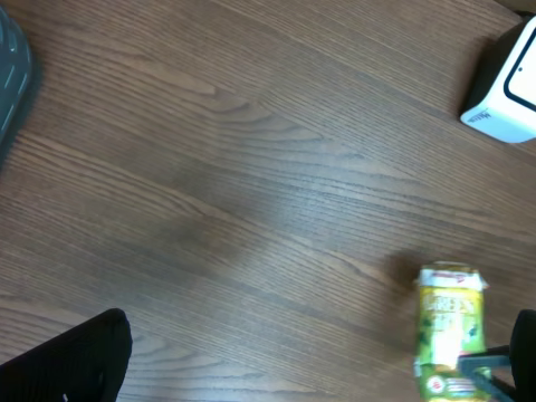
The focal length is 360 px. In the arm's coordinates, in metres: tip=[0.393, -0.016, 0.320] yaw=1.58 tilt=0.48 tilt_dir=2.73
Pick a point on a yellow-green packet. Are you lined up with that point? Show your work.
Yellow-green packet: at (449, 328)
Spot straight below the gripper: (253, 226)
Gap right in the picture ≈ 0.175 m
Gap up in the picture ≈ -0.088 m
Picture right, in the arm's axes = (cos(yaw), sin(yaw)) = (cos(1.58), sin(1.58)) = (-0.009, 1.000)
Picture up, in the arm's axes = (-sin(yaw), cos(yaw)) = (-1.000, -0.009)
Move = gap right · picture right + gap up · picture up = 0.175 · (-0.009, 1.000) + (-0.088) · (-1.000, -0.009) = (0.086, 0.176) m
Goal = tip + move = (0.393, -0.016) + (0.086, 0.176) = (0.479, 0.160) m
Distance to move = √(0.086² + 0.176²) = 0.196 m
Lined up (within 0.02 m)? 0.196 ≥ 0.02, so no
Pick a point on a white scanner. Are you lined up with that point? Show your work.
White scanner: at (530, 78)
Spot straight below the gripper: (253, 226)
Gap right in the picture ≈ 0.295 m
Gap up in the picture ≈ 0.166 m
Picture right, in the arm's axes = (cos(yaw), sin(yaw)) = (cos(1.58), sin(1.58)) = (-0.009, 1.000)
Picture up, in the arm's axes = (-sin(yaw), cos(yaw)) = (-1.000, -0.009)
Move = gap right · picture right + gap up · picture up = 0.295 · (-0.009, 1.000) + 0.166 · (-1.000, -0.009) = (-0.169, 0.294) m
Goal = tip + move = (0.393, -0.016) + (-0.169, 0.294) = (0.224, 0.278) m
Distance to move = √((-0.169)² + 0.294²) = 0.339 m
Lined up (within 0.02 m)? 0.339 ≥ 0.02, so no
